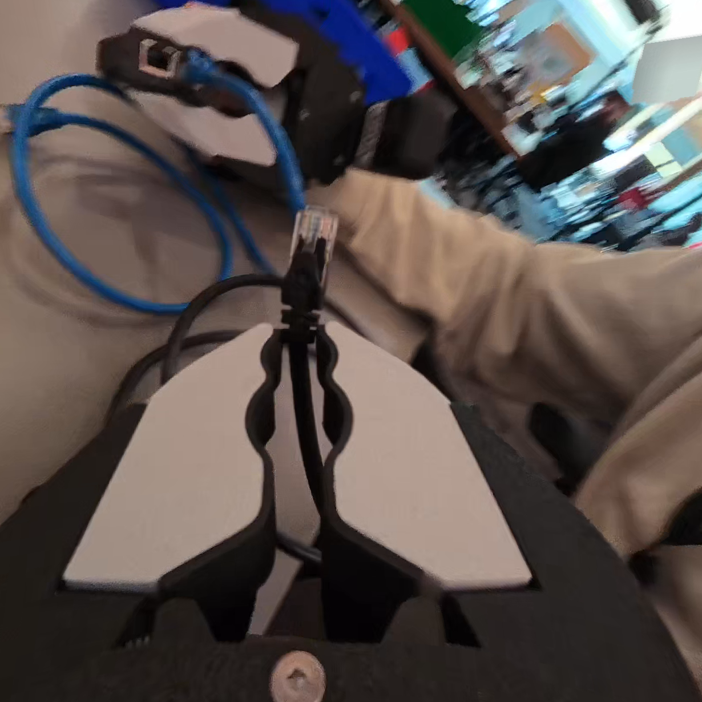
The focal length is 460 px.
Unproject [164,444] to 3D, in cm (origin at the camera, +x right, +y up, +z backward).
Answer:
(-3.5, -1.7, -8.1)

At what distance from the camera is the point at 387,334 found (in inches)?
16.11

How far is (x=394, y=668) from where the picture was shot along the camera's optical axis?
50mm

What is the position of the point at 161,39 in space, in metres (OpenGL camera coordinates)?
(-0.098, 0.158, -0.229)

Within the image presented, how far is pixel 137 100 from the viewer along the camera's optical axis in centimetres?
24.1

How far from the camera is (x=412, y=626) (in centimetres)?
5.7

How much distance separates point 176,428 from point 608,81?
16.568ft

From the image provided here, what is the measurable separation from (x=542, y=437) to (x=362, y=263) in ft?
0.858

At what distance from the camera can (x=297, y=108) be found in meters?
0.293

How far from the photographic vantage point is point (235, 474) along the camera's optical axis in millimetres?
76

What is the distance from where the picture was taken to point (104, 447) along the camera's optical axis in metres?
0.079

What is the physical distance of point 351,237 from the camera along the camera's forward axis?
0.418 m

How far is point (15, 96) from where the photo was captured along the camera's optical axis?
25.4cm

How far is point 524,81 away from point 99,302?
116.65 inches

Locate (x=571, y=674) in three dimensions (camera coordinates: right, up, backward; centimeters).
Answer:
(2.5, -3.7, -5.5)
